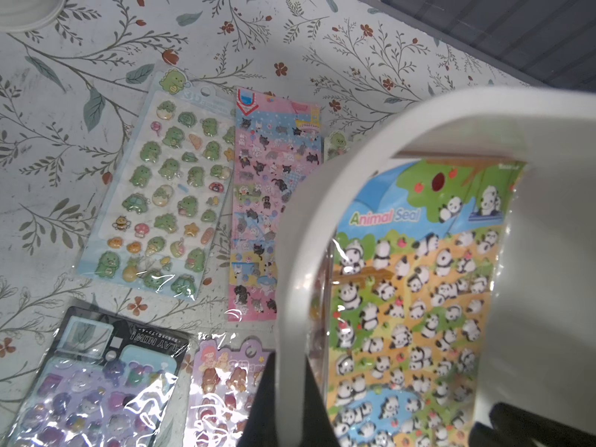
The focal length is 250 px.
nearer the camera, the panda sheet seen at (418, 235) or the green animal sticker sheet seen at (153, 231) = panda sheet
the green animal sticker sheet seen at (153, 231) size along longest axis (inches) = 8
